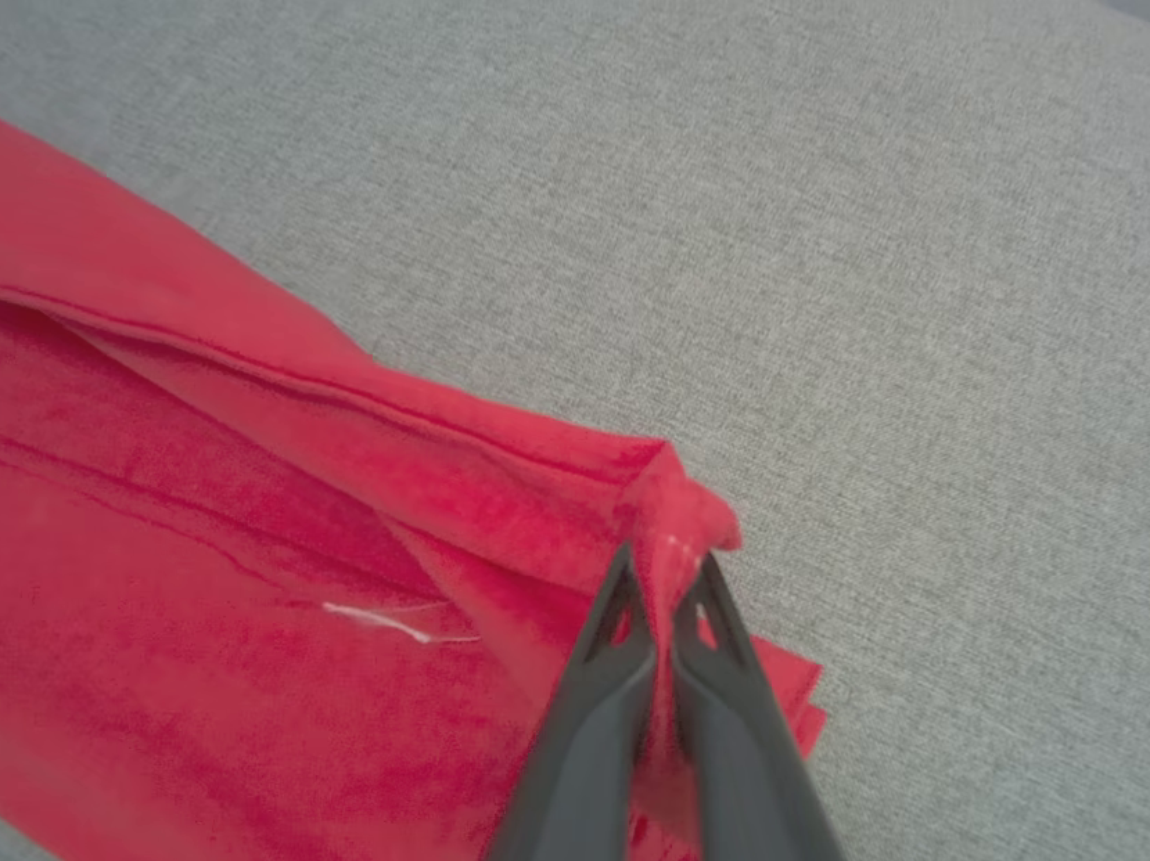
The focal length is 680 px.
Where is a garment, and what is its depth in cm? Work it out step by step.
Position in the image: (100, 582)
Edge pixels: (22, 832), (301, 302)
Span in pixels = √((301 − 22)² + (832 − 302)²) = 599 px
True span ≈ 15.0 cm
Depth = focal length × true span / span in pixels = 680 × 15.0 / 599 = 17.0 cm
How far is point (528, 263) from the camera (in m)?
0.194
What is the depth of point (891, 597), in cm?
16.8
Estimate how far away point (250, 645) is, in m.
0.168
